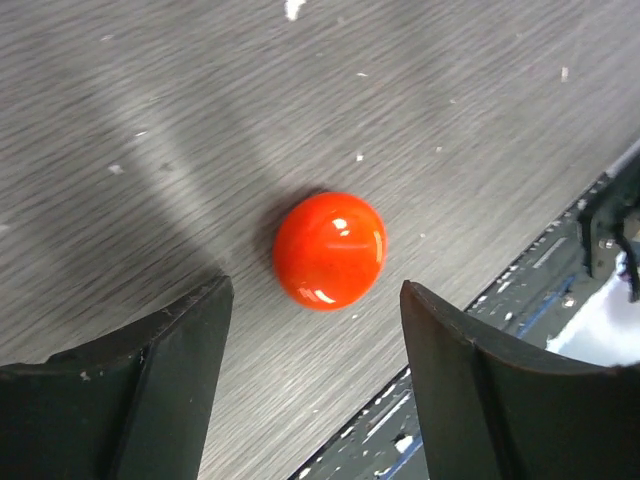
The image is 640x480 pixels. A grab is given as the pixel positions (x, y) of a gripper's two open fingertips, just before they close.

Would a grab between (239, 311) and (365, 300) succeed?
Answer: No

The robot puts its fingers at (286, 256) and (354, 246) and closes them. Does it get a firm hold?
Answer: No

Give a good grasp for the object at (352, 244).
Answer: [[282, 322], [362, 172]]

